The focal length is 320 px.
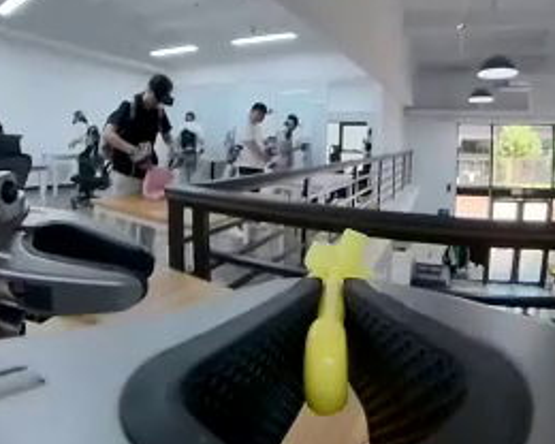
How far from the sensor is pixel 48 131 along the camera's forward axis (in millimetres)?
5568

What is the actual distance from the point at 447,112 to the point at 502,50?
5.918 ft

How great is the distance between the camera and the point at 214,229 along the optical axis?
1598 mm

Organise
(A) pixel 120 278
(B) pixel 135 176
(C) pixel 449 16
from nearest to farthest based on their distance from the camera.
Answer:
(A) pixel 120 278
(B) pixel 135 176
(C) pixel 449 16

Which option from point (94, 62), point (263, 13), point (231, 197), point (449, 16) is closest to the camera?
point (231, 197)

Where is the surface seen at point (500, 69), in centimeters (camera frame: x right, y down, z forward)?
(269.6, -170.3, 301.0)

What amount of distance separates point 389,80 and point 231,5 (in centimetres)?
318.6

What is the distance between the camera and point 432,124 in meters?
6.348

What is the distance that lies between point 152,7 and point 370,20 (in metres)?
4.469

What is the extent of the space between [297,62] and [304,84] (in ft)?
1.566

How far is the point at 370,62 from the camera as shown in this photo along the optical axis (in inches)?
135.83

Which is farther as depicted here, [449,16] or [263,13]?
[263,13]

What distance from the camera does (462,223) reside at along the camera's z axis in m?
0.818

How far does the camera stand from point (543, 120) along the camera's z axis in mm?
5263

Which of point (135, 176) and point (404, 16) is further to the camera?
point (404, 16)

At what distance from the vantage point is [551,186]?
5.745m

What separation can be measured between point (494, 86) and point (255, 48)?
5172 mm

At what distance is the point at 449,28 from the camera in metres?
4.286

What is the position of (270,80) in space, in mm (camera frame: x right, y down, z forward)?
(-202, -2686, 5828)

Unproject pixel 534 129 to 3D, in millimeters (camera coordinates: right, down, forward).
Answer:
(5561, -1683, 5493)

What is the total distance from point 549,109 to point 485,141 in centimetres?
156.1

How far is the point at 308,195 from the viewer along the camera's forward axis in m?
2.493

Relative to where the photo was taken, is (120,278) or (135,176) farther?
(135,176)
